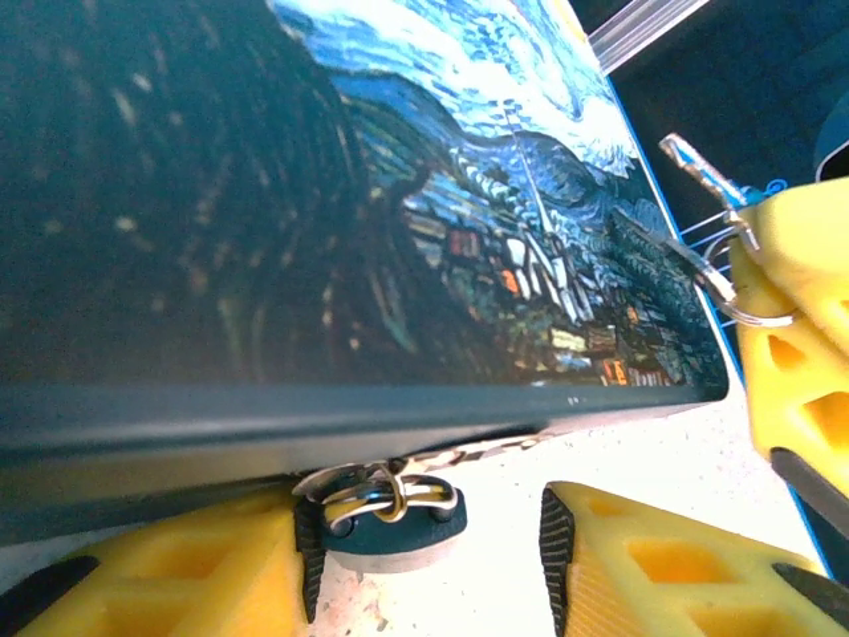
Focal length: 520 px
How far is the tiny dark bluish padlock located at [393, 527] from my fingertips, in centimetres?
1.1 centimetres
